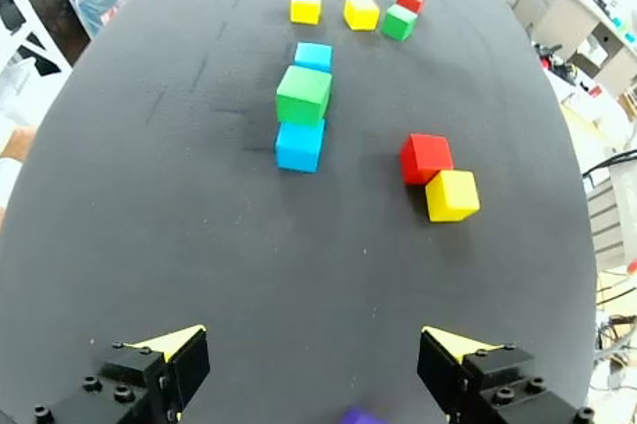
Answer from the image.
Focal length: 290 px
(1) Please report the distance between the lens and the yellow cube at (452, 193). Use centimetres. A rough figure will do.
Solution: 19 cm
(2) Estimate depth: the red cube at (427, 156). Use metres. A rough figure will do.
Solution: 0.20 m
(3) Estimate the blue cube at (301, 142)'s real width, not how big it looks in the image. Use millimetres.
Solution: 31 mm
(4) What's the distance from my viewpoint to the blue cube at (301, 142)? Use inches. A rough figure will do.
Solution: 8 in
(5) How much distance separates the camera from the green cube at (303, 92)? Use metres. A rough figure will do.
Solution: 0.17 m
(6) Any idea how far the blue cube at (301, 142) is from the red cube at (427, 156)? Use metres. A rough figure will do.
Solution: 0.09 m
